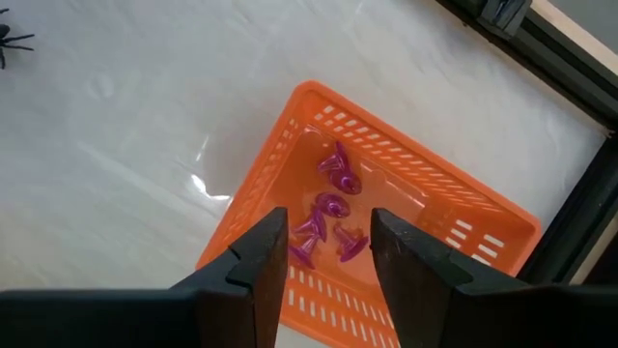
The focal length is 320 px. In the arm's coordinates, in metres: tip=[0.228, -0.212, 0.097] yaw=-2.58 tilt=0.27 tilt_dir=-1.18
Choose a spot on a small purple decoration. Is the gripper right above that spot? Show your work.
Small purple decoration: at (333, 165)
Spot straight below the gripper: (316, 185)
Error right in the image ≈ 0.012 m
Error up in the image ≈ 0.013 m
Image right, in the arm's axes = (cos(yaw), sin(yaw)) = (cos(-2.58), sin(-2.58)) = (-0.846, -0.533)
Image up, in the arm's axes = (-sin(yaw), cos(yaw)) = (0.533, -0.846)
Move = error right × image right + error up × image up = 0.012 × (-0.846, -0.533) + 0.013 × (0.533, -0.846) = (-0.003, -0.017) m
Target = tip + move = (0.228, -0.212) + (-0.003, -0.017) = (0.225, -0.229) m
Distance to move = √((-0.003)² + (-0.017)²) = 0.017 m
Lined up (within 0.02 m)? 0.017 < 0.02, so yes
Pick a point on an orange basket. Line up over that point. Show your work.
Orange basket: at (333, 308)
Spot straight below the gripper: (316, 185)
Error right in the image ≈ 0.009 m
Error up in the image ≈ -0.072 m
Image right, in the arm's axes = (cos(yaw), sin(yaw)) = (cos(-2.58), sin(-2.58)) = (-0.846, -0.533)
Image up, in the arm's axes = (-sin(yaw), cos(yaw)) = (0.533, -0.846)
Move = error right × image right + error up × image up = 0.009 × (-0.846, -0.533) + (-0.072) × (0.533, -0.846) = (-0.046, 0.056) m
Target = tip + move = (0.228, -0.212) + (-0.046, 0.056) = (0.182, -0.156) m
Distance to move = √((-0.046)² + 0.056²) = 0.072 m
Already lined up (within 0.02 m)? 0.072 ≥ 0.02, so no
